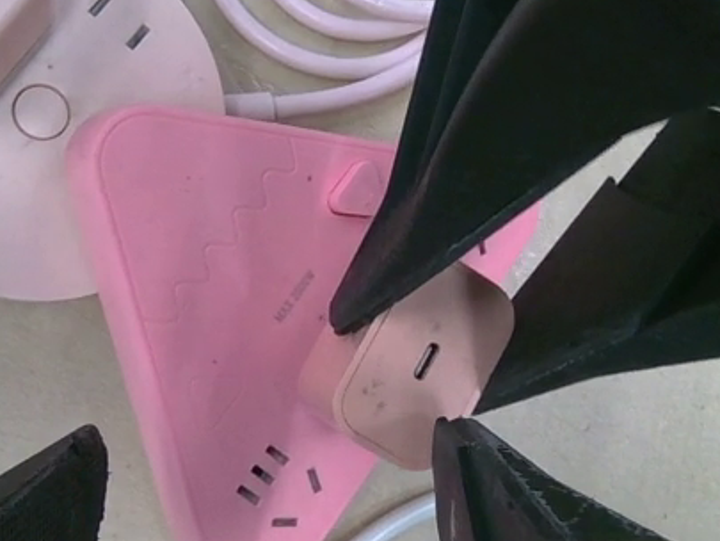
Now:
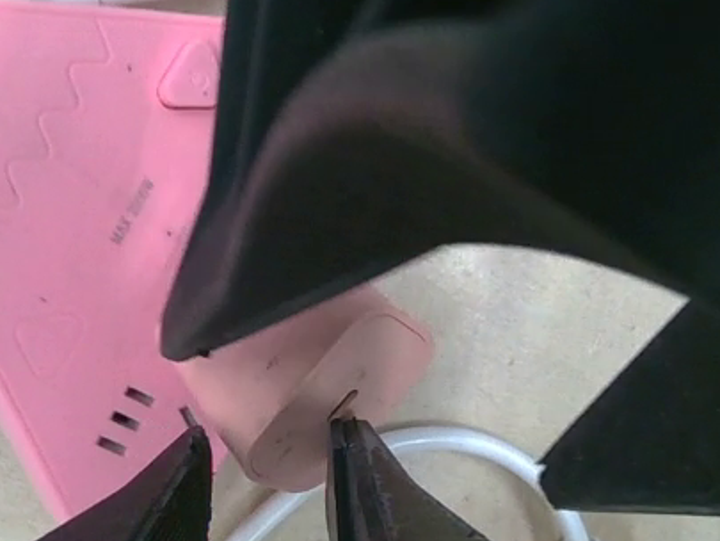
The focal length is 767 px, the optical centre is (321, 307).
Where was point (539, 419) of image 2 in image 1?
[611, 484]
